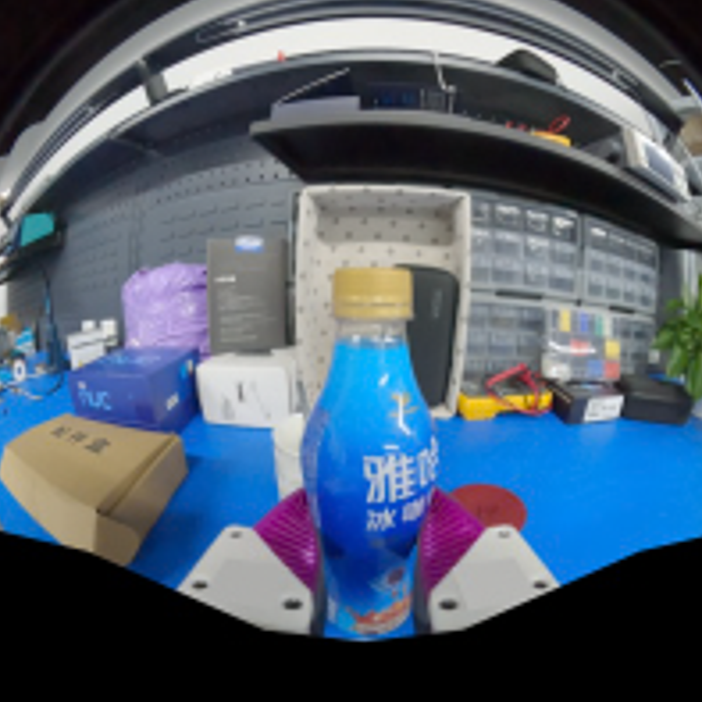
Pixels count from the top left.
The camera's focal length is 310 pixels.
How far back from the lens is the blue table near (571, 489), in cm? Depth: 26.4cm.
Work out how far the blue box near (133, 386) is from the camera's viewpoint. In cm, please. I'd estimate 32.2cm.
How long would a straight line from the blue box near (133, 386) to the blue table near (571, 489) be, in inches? About 21.6in.
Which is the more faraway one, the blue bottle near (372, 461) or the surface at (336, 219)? The farther one is the surface at (336, 219).
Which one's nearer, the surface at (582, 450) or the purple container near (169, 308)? The surface at (582, 450) is nearer.
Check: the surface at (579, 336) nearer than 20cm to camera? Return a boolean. false
